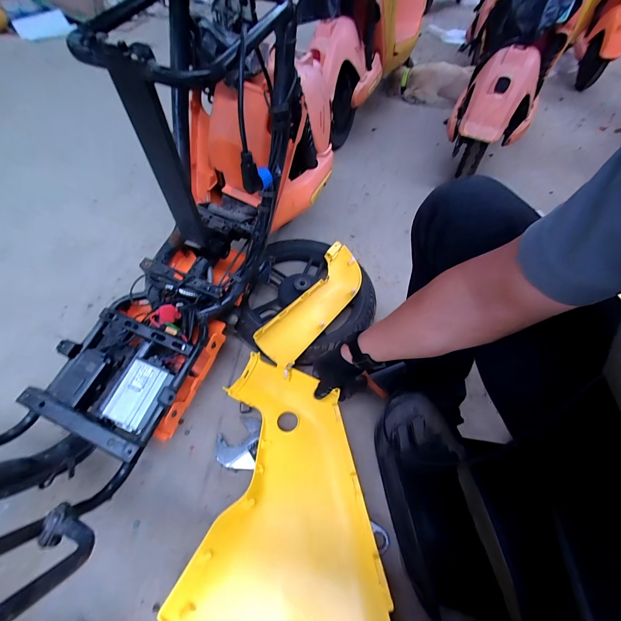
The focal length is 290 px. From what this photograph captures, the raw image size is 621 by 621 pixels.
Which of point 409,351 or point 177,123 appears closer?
point 409,351

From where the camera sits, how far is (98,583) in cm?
45.4

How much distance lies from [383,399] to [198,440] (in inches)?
15.30

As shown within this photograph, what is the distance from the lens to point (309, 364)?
26.71 inches

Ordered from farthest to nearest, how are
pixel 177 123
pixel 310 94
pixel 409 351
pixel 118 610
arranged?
pixel 310 94 > pixel 177 123 > pixel 118 610 > pixel 409 351

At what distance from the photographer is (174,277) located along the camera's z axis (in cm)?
59.0

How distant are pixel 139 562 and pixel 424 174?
1443mm

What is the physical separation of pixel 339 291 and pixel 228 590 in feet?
1.893

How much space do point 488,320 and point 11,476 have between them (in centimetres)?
60.8

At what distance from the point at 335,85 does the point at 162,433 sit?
48.41 inches

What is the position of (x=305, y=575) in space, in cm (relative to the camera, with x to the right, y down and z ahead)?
(-0.8, 39.9, 44.4)

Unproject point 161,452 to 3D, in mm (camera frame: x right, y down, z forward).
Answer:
(-289, 276, 572)

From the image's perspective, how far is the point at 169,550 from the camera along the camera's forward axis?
1.629 ft

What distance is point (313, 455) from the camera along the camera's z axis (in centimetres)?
53.2

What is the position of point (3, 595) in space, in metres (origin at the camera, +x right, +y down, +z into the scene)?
(-0.428, 0.398, 0.410)

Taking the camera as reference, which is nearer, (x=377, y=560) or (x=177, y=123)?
(x=377, y=560)

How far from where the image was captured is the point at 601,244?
202 mm

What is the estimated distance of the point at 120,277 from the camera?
820mm

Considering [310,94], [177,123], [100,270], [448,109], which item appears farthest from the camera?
[448,109]

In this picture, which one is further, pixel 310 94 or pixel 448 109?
pixel 448 109

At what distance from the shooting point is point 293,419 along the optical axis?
581 millimetres

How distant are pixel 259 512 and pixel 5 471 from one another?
0.345 m

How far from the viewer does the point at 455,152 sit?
1.177 metres
